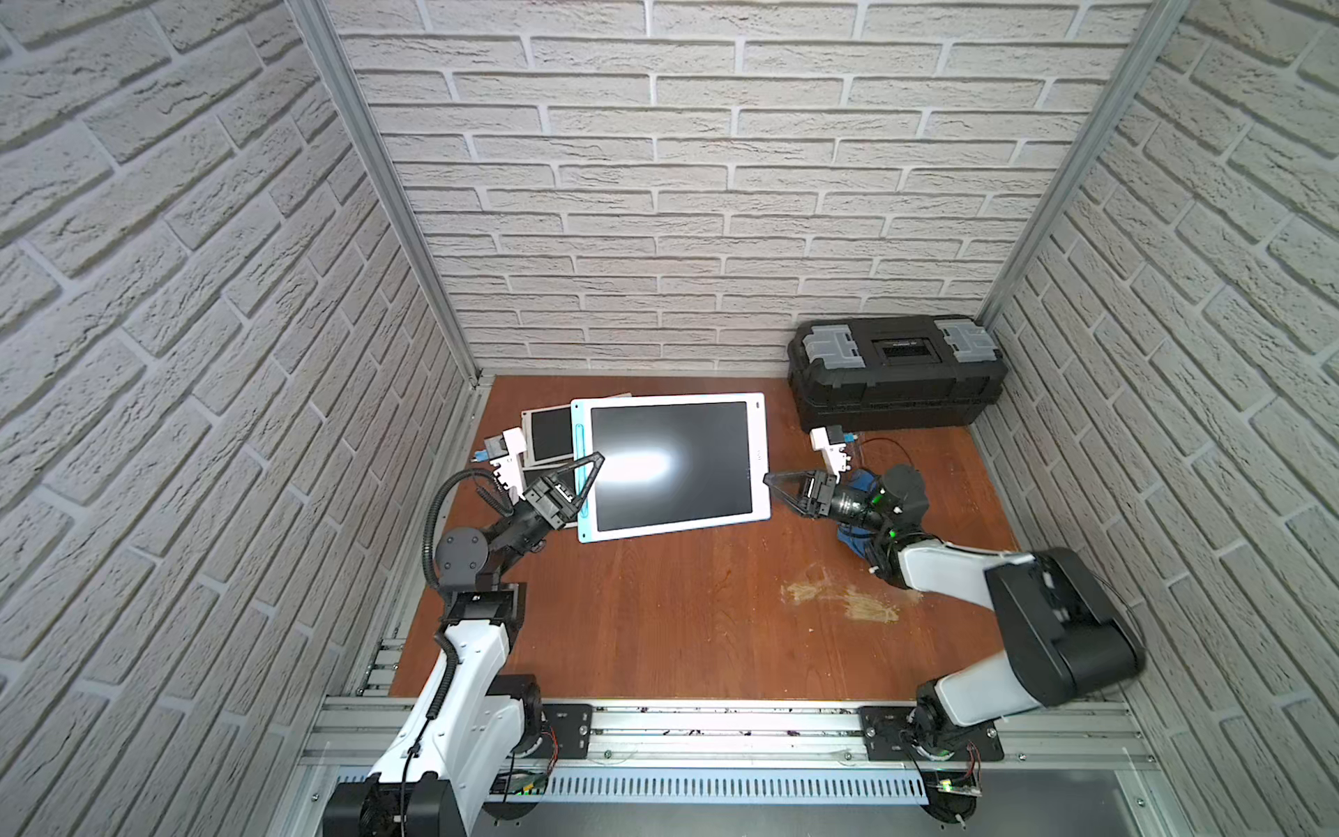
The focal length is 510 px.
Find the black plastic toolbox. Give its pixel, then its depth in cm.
(846, 374), 99.4 cm
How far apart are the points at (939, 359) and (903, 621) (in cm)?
51.2
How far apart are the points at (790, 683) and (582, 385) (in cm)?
77.1
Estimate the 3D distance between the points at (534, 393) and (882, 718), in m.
0.946
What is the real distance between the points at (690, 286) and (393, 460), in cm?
67.6
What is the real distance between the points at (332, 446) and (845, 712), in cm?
89.5
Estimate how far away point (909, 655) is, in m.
0.835
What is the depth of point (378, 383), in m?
0.893
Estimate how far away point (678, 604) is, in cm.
88.2
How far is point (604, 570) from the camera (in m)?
0.919
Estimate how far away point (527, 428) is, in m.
1.115
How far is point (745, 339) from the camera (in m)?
1.198
